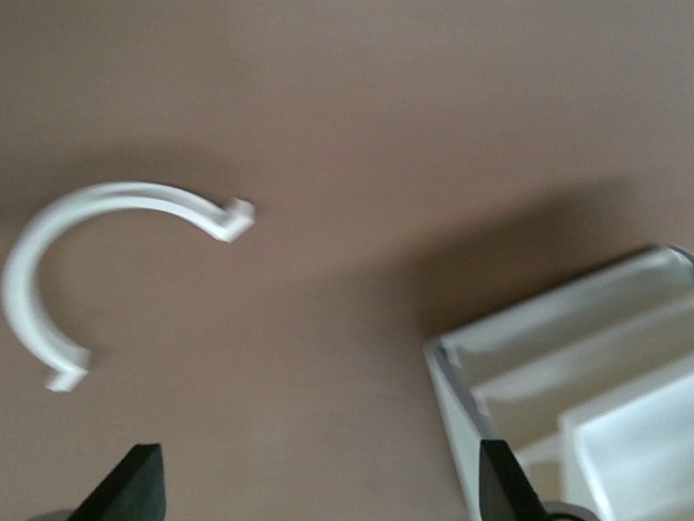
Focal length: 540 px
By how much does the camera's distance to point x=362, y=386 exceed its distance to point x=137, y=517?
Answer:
38.9 centimetres
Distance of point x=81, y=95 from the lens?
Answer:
32.6 centimetres
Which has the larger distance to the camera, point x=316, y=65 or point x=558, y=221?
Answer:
Point x=558, y=221
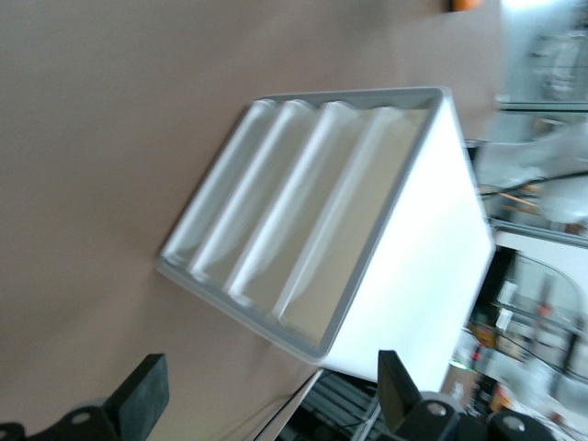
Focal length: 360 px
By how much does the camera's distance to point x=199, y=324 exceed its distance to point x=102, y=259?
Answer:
12.4 centimetres
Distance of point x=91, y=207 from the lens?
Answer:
39.6 centimetres
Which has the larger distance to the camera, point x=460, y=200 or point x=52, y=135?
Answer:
Point x=460, y=200
